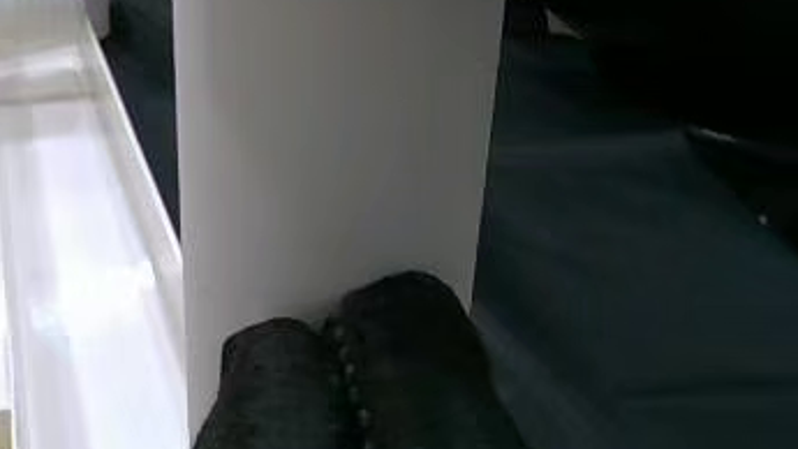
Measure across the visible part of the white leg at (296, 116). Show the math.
Physical size ≈ 3.2 cm
Opposite edges: (179, 116), (489, 116)
Size in pixels = 489 − 179 = 310 px
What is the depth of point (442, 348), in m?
0.08
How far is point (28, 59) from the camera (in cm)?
42.8
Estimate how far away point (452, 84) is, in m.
0.09
